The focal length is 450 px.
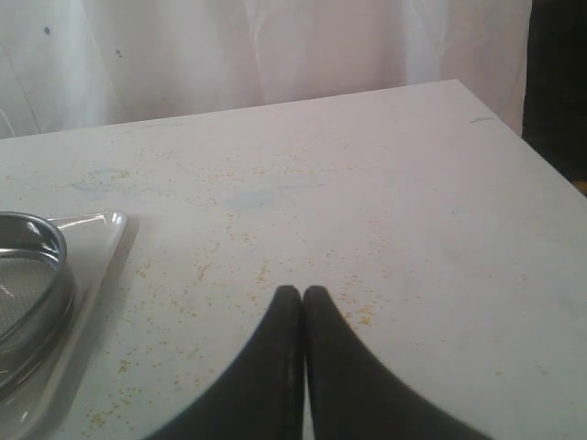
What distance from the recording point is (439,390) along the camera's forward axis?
10.72 inches

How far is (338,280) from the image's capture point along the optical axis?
36.0cm

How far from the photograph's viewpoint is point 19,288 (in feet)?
1.275

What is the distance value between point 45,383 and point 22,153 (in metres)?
0.454

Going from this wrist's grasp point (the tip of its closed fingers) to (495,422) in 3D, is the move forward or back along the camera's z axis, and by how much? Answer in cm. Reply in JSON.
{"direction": "forward", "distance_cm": 13.2}

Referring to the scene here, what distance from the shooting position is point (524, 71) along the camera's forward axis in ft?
2.448

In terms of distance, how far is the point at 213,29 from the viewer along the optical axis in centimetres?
70.3

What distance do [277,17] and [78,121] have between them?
0.372 m

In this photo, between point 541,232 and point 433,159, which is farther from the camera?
point 433,159

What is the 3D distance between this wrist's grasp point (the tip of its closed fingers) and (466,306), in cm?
24.0

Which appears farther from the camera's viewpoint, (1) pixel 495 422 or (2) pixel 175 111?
(2) pixel 175 111

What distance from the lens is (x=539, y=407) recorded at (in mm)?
256

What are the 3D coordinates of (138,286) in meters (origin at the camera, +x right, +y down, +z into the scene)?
(-0.129, 0.072, 0.382)

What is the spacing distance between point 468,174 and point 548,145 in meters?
0.440

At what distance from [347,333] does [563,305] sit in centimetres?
29.0

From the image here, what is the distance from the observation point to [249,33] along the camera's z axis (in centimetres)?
70.9

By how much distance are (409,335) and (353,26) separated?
54.3 cm

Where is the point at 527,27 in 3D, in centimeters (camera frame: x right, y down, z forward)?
(37.1, -27.4, 71.9)

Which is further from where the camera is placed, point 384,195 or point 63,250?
point 384,195

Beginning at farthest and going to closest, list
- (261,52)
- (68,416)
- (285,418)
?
(261,52)
(68,416)
(285,418)

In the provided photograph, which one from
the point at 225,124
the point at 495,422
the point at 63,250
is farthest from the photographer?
the point at 225,124

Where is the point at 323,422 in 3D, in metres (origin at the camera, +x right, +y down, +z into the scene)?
(0.004, 0.030, 0.062)

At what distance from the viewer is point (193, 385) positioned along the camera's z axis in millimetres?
295

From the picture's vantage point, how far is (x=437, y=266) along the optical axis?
36.1 centimetres

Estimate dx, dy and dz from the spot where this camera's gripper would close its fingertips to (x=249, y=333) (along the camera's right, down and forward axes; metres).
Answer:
(-0.033, 0.061, 0.206)

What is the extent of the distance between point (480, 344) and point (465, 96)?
439 mm

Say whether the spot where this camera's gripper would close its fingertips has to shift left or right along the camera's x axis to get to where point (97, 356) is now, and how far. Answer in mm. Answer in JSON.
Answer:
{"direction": "left", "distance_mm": 140}
